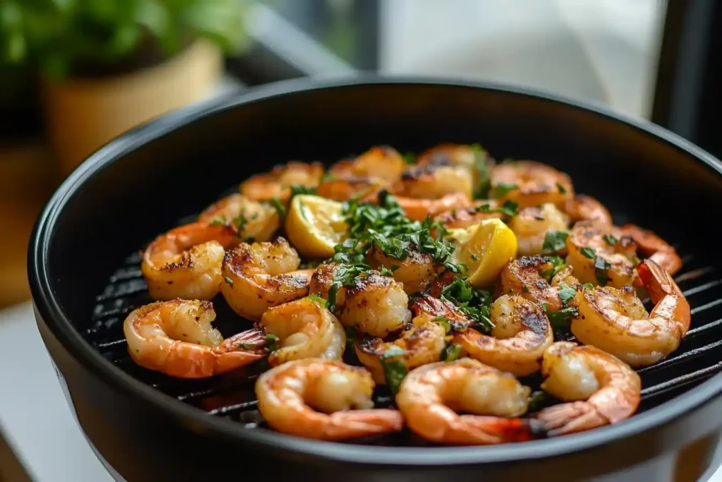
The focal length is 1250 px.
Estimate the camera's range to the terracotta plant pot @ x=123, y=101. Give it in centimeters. 94.2
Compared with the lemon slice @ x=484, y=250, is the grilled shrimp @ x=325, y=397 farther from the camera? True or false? false
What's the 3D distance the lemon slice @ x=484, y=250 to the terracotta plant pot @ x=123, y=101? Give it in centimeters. 42.9
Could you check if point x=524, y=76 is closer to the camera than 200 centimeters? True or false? true
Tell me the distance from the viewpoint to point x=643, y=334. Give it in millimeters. 553
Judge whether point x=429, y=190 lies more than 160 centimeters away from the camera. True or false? false
